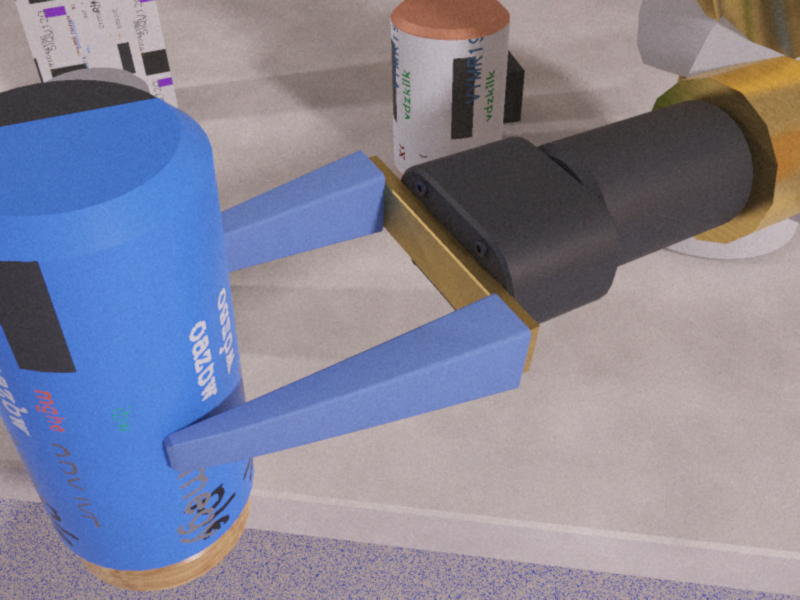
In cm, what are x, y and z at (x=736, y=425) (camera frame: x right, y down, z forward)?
(15.8, 5.9, 37.7)

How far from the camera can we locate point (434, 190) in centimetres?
25.5

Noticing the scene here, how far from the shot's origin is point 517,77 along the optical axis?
588mm

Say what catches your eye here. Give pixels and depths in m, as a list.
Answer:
- can (447, 77): 0.484 m

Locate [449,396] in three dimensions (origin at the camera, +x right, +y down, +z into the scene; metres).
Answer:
(0.014, 0.027, 0.224)

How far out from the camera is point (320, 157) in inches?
22.69

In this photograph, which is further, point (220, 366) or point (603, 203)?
point (603, 203)

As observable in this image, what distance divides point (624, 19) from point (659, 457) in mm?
538

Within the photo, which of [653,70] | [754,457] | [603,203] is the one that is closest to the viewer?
[603,203]

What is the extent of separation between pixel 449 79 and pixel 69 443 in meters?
0.36

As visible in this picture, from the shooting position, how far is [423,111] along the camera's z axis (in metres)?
0.50

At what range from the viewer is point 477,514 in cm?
34.1

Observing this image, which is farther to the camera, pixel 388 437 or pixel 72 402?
pixel 388 437

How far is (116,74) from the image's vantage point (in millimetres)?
372

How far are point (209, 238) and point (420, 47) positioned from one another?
1.093 feet

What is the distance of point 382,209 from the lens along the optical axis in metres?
0.28

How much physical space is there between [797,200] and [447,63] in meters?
0.24

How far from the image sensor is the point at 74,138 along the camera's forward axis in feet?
0.56
